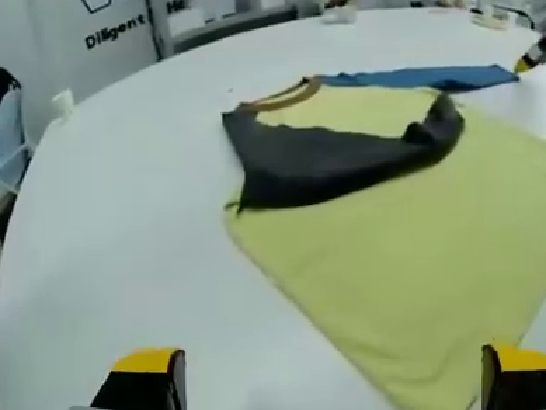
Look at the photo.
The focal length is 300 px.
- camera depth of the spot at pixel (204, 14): 193.4 centimetres
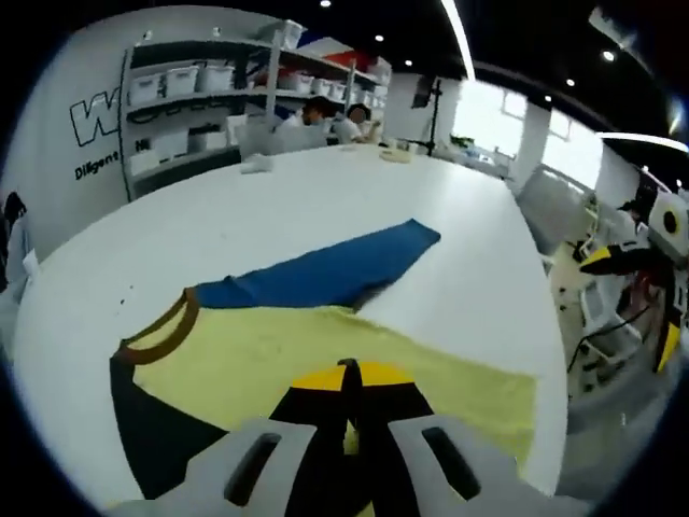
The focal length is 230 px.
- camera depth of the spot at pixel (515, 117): 340.5 centimetres
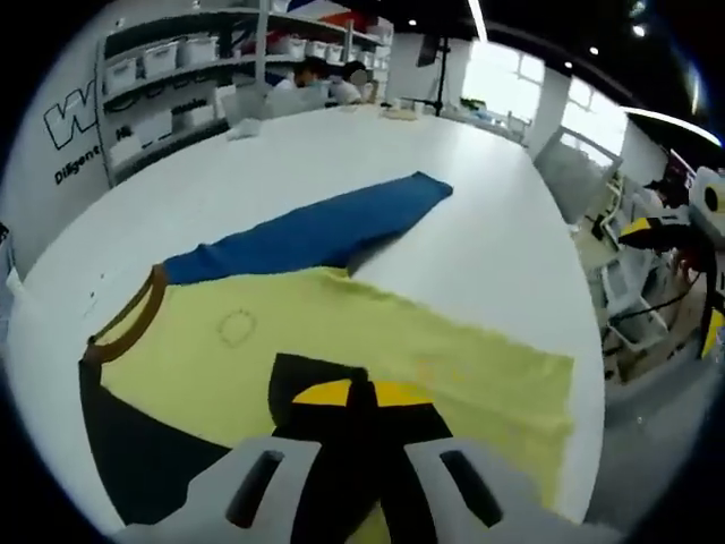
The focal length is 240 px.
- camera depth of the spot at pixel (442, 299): 21.4 centimetres
